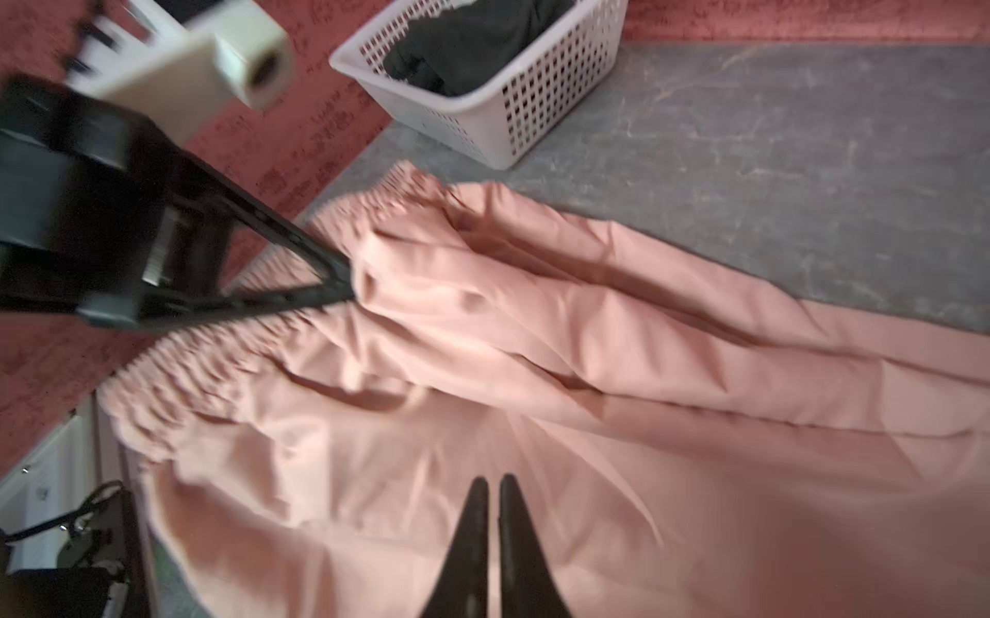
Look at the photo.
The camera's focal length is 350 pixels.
In this photo, the way the pink fabric at pixel column 737, row 439 must go, left or right, to reach the white perforated basket at pixel column 490, row 123 is left.
the depth move for the white perforated basket at pixel column 490, row 123 to reach the pink fabric at pixel column 737, row 439, relative to the camera, is closer
The way the white perforated basket at pixel column 490, row 123 must go, vertically in the frame, to land at the pink fabric at pixel column 737, row 439 is down.
